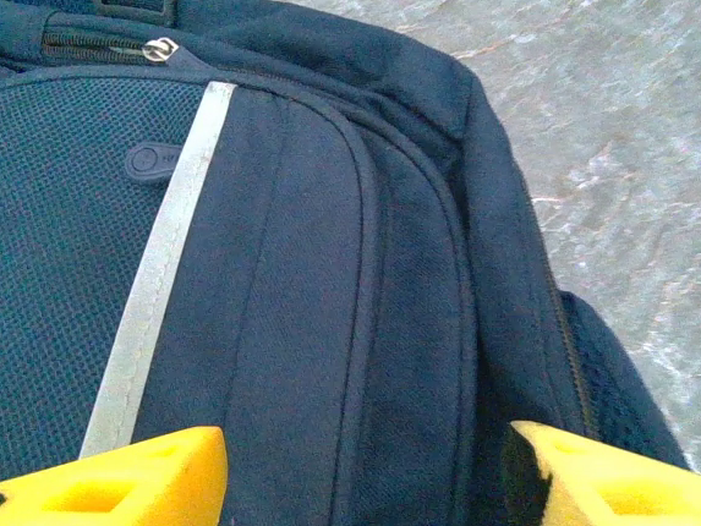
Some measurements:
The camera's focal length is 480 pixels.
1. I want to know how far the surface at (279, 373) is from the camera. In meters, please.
~0.117 m
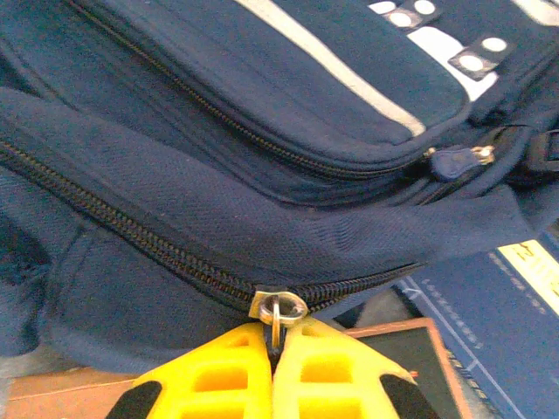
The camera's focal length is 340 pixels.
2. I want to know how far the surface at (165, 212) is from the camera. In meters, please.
~0.095 m
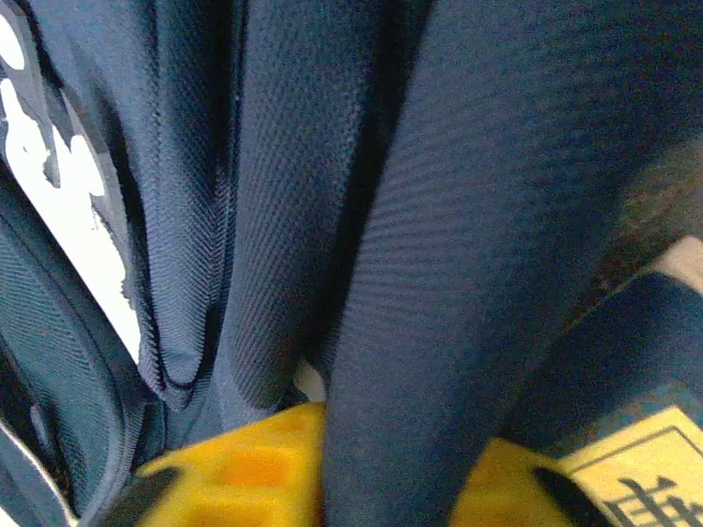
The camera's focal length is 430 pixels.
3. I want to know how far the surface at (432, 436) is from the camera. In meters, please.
~0.053 m
